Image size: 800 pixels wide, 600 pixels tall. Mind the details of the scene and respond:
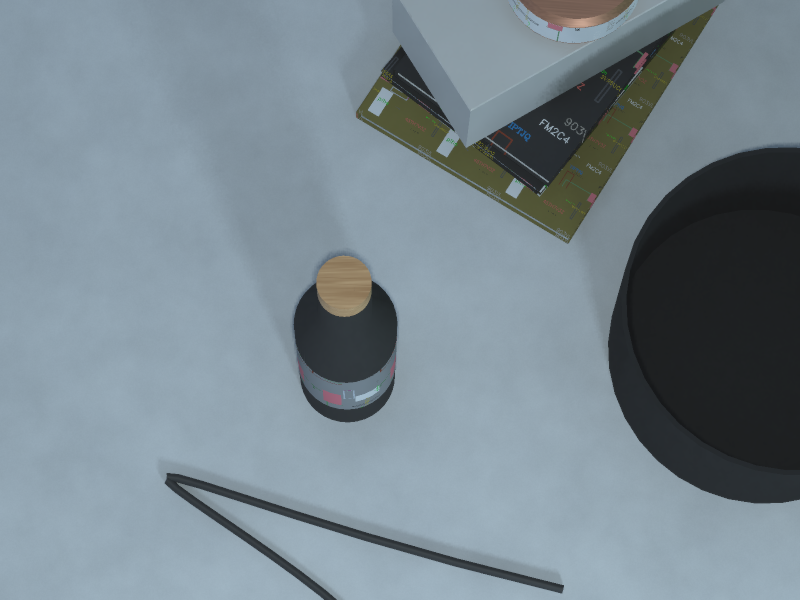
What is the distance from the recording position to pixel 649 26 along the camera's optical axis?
153.2cm

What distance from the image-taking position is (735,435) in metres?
1.538

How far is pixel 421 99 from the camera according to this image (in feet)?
5.158

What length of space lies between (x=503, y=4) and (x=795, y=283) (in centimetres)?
26.3

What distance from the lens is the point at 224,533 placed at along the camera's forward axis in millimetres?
1523

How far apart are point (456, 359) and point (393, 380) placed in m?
0.050

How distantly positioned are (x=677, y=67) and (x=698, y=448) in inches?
11.29

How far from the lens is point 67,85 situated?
159.5 cm

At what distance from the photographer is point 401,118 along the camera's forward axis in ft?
5.181

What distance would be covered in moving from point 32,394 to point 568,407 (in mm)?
338

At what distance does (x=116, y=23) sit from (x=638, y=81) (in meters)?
0.344

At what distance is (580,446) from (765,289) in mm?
157

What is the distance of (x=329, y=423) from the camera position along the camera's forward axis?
1.541 meters

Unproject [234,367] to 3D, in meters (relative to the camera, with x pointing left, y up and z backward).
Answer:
(0.105, -0.043, -1.549)

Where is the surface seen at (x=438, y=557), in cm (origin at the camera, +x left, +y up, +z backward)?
(-2.4, -16.0, -151.5)

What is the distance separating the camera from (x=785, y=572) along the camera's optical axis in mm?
1521

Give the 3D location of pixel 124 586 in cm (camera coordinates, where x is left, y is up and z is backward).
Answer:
(17.0, -17.7, -151.4)

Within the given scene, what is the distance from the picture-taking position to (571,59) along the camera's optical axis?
4.926 ft
